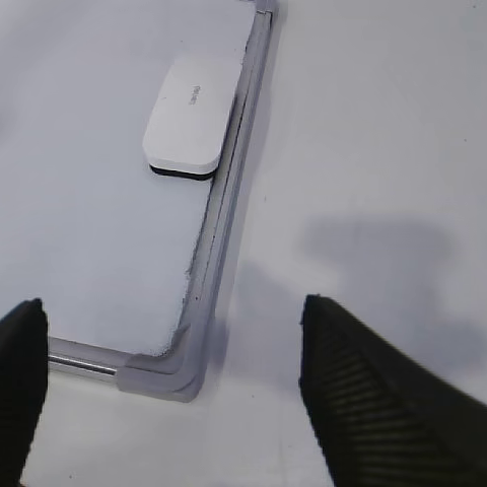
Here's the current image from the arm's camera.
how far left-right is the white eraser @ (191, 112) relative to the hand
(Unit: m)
right by 0.021 meters
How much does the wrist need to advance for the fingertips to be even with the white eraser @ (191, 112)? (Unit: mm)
about 302 millimeters
